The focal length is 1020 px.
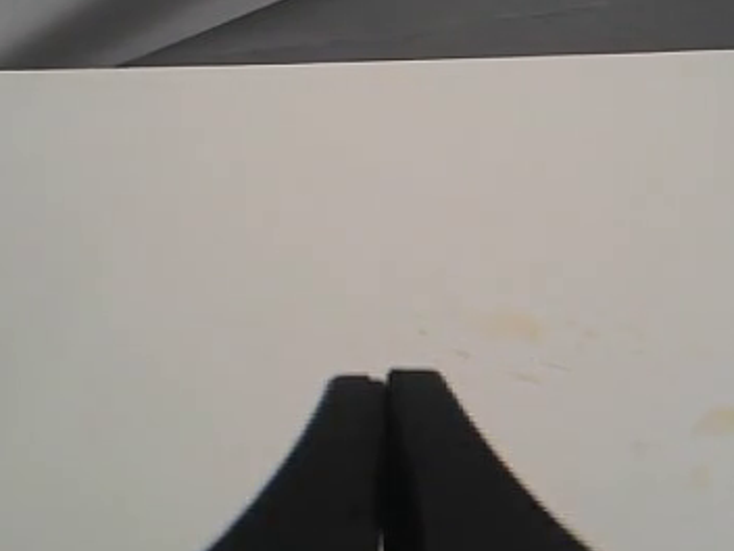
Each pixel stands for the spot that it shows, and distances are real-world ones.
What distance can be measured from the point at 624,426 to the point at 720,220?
6.53 inches

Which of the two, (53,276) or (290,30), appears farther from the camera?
(290,30)

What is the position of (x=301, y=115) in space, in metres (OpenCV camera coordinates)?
(-0.041, -0.100, 0.639)

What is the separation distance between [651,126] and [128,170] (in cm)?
30.7

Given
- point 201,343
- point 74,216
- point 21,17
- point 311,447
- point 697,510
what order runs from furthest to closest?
point 21,17 > point 74,216 > point 201,343 > point 697,510 > point 311,447

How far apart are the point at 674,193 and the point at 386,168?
15.6cm

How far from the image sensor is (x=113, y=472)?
38.7 cm

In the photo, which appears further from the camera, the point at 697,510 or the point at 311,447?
the point at 697,510

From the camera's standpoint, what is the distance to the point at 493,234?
0.510 metres

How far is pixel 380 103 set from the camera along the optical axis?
651mm

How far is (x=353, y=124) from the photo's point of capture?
62.7 cm

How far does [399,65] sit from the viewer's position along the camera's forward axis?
70.3cm

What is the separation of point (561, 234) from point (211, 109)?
0.851 ft

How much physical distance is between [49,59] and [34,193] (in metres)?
0.761

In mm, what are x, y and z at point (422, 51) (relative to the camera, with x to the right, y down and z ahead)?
(71, -288, 1303)

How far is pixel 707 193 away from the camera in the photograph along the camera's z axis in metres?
0.535

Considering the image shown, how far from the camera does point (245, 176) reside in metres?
0.576

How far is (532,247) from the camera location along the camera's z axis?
0.499 metres

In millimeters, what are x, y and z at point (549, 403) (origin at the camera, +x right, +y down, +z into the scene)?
(71, 50, 404)

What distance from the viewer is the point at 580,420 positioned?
39.6cm

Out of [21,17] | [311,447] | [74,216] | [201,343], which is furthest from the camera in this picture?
[21,17]

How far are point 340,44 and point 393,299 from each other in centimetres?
87.9

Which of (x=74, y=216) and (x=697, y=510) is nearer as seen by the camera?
(x=697, y=510)
